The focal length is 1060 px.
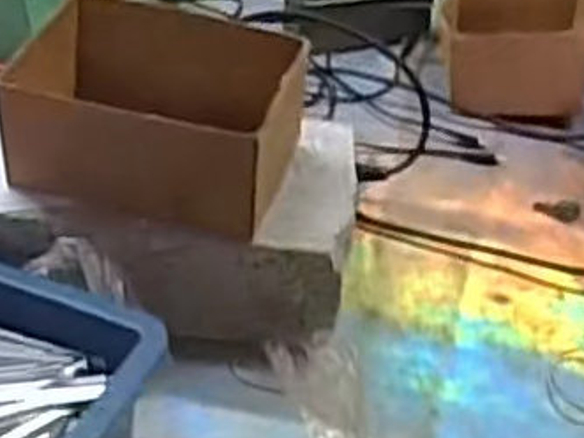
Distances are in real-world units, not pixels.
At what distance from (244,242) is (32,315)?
12.0 centimetres

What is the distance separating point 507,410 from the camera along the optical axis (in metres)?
0.606

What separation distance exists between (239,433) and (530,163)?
344 millimetres

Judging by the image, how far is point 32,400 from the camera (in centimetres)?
51.6

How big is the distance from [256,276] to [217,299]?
0.027 meters

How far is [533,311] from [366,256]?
0.390ft

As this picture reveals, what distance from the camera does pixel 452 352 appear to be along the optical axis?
2.095 feet

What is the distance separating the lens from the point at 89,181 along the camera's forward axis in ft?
1.952

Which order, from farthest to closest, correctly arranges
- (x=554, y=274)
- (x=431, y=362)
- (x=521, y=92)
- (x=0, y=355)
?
(x=521, y=92), (x=554, y=274), (x=431, y=362), (x=0, y=355)

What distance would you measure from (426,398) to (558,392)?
0.081 metres

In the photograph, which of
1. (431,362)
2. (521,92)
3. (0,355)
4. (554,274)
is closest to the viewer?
(0,355)

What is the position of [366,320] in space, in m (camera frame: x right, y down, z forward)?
(0.046, 0.063, 0.654)

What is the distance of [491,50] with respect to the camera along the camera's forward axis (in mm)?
783

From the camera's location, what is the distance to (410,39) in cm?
91.1

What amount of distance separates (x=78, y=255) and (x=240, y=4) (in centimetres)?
37.6

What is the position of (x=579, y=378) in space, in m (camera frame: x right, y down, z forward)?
(0.173, 0.096, 0.628)

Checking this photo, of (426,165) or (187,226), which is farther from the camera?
(426,165)

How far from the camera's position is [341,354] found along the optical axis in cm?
60.7

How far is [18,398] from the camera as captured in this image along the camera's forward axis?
51.7 cm

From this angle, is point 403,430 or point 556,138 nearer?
point 403,430

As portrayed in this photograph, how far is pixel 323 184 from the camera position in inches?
25.26

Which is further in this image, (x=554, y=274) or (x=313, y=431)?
(x=554, y=274)

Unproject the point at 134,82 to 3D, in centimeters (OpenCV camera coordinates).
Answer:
(-9.5, -8.3, 65.3)
